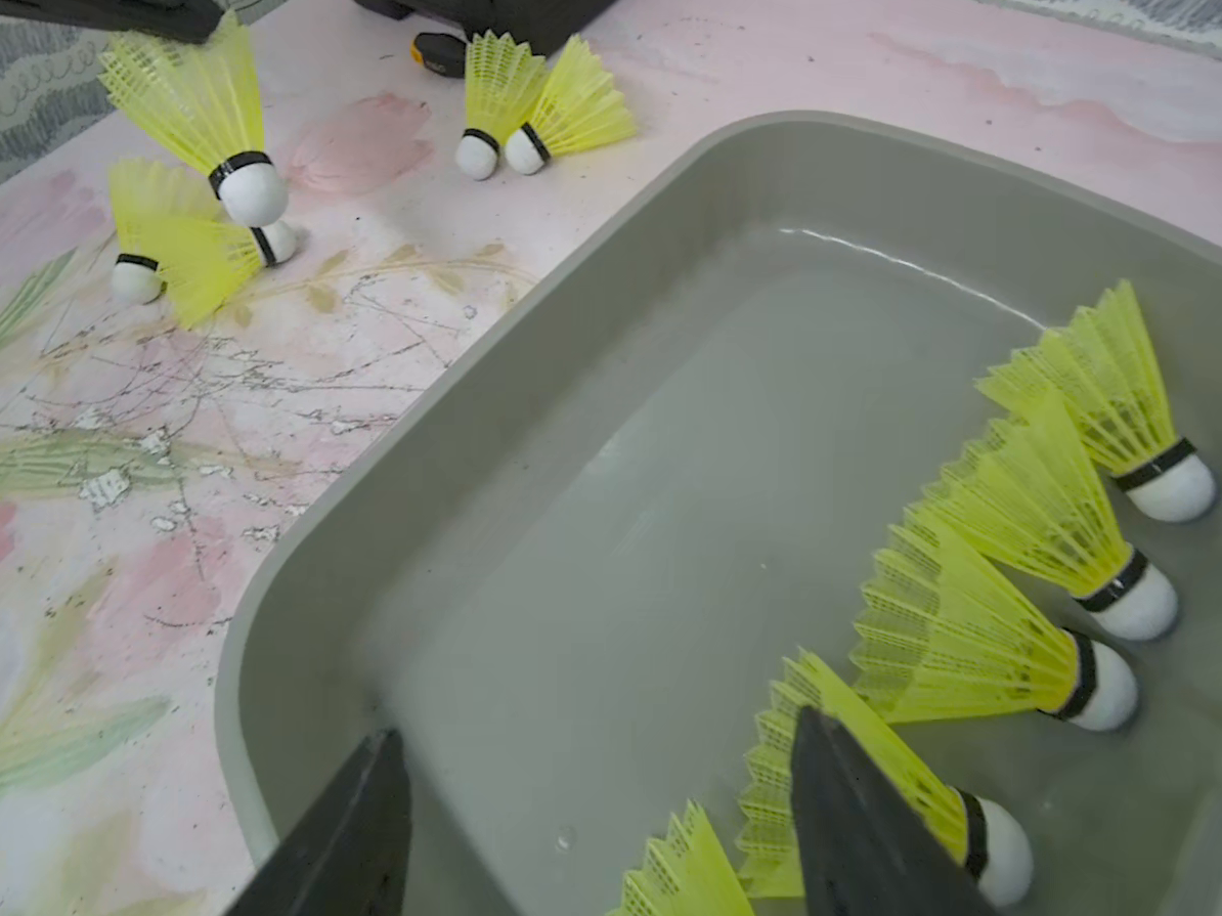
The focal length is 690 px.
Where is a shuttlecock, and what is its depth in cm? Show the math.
Position in the image: (1091, 360)
Edges: (1050, 329), (1178, 521)
Apparent size = √((1178 − 1050)² + (521 − 329)²) = 231 px
True size ≈ 7.8 cm
Depth = focal length × true size ÷ apparent size = 690 × 7.8 ÷ 231 = 23.3 cm
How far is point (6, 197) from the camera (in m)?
0.538
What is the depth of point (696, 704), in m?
0.251
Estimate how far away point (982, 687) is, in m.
0.207
